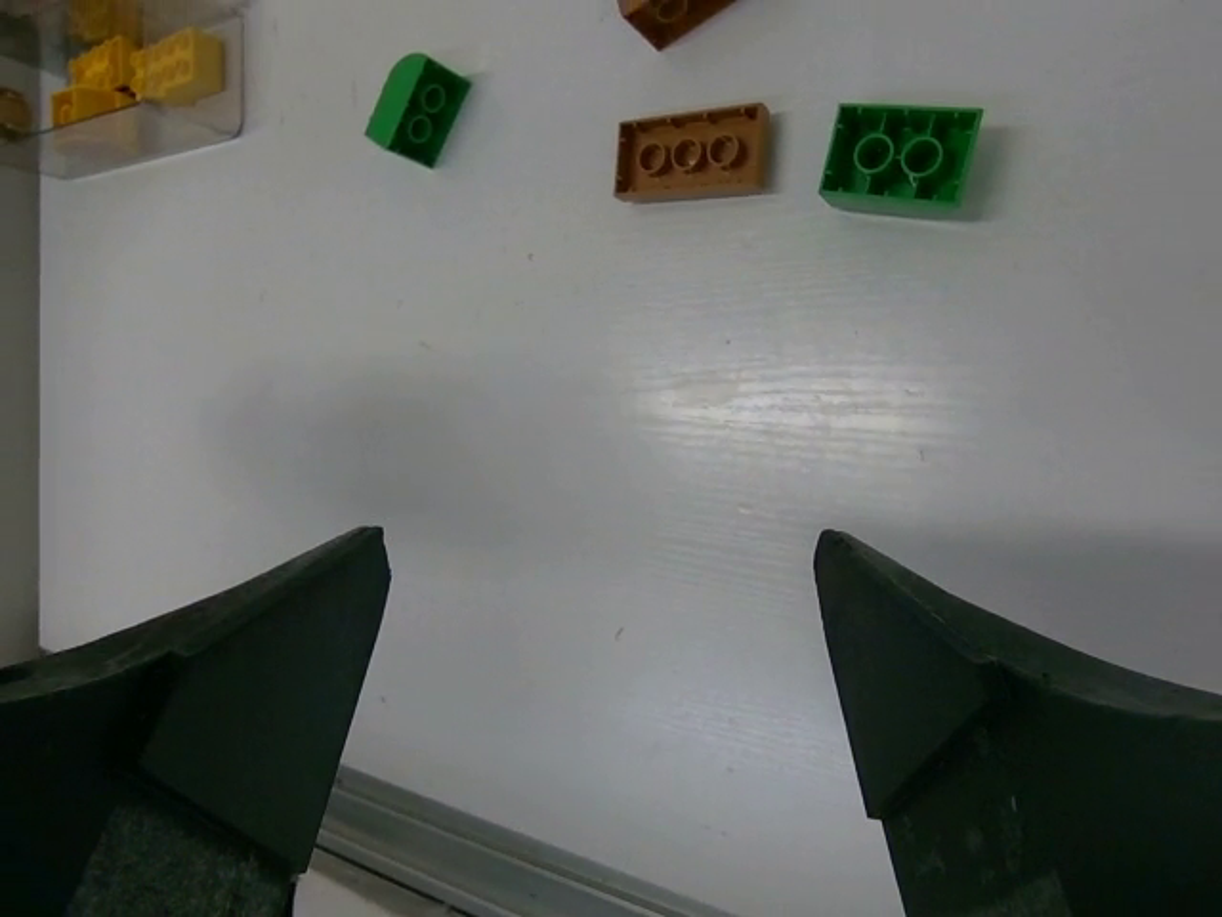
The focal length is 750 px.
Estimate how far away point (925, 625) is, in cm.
9.6
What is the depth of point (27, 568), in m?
0.638
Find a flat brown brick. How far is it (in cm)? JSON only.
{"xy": [694, 153], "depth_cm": 30.4}
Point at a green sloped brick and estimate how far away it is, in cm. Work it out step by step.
Position in the image: (419, 107)
Opposite edges: (397, 154), (438, 61)
Span in the image = √((438 − 397)² + (154 − 61)²) = 102 px
True span ≈ 4.8 cm
Depth = focal length × true span / span in the image = 750 × 4.8 / 102 = 35.3 cm
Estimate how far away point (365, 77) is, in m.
0.409
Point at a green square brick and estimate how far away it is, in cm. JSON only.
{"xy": [904, 157], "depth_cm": 24.9}
